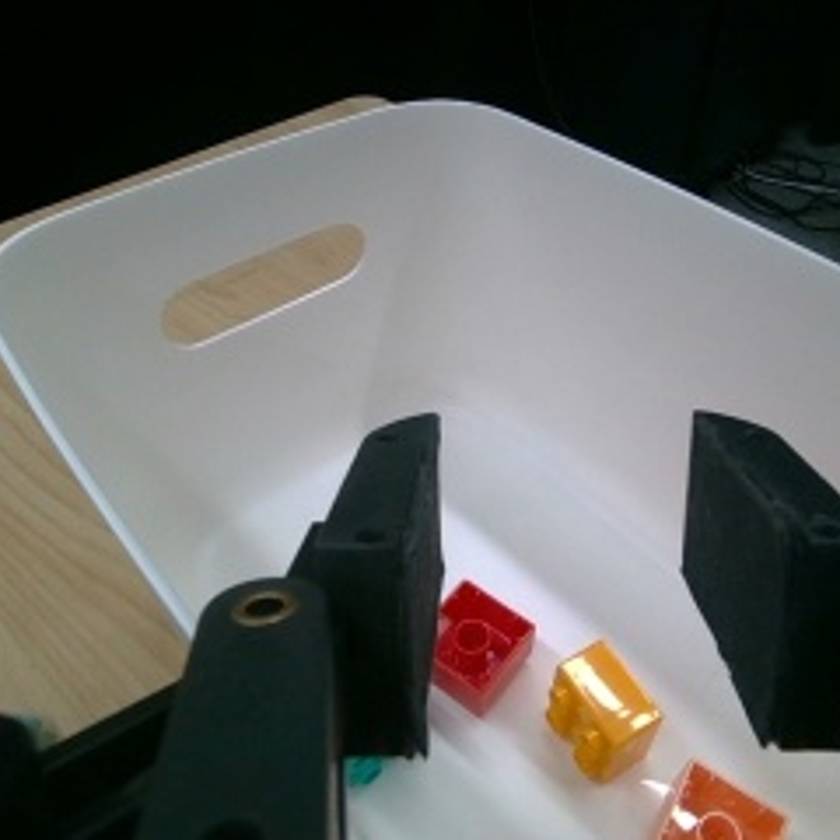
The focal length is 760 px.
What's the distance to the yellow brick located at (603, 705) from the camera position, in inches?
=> 9.3 in.
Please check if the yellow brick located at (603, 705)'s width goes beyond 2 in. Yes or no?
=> No.
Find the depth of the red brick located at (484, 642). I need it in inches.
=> 10.1 in.
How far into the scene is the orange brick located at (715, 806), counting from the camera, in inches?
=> 8.9 in.
